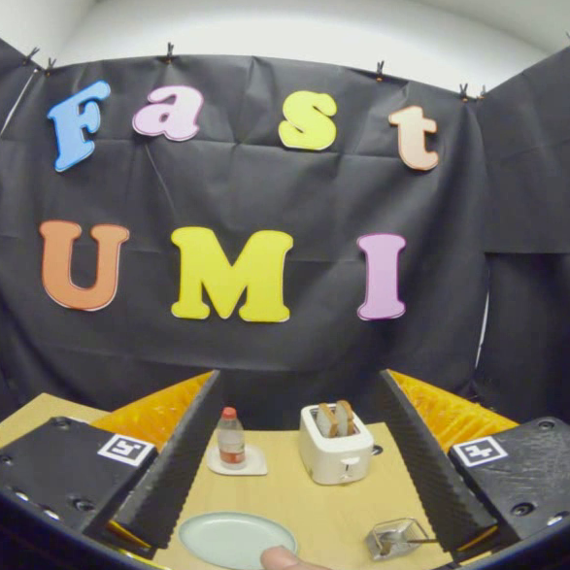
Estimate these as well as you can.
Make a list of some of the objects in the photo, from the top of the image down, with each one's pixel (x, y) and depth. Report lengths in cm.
blue letter: [80, 112], 82.3 cm
purple letter: [174, 112], 89.4 cm
orange letter: [412, 124], 105.0 cm
yellow letter: [309, 125], 98.0 cm
orange letter: [59, 236], 75.2 cm
purple letter: [382, 251], 94.4 cm
yellow letter: [257, 270], 87.5 cm
plastic drink bottle: [230, 434], 49.6 cm
white toaster: [345, 459], 44.7 cm
white coaster: [255, 463], 54.7 cm

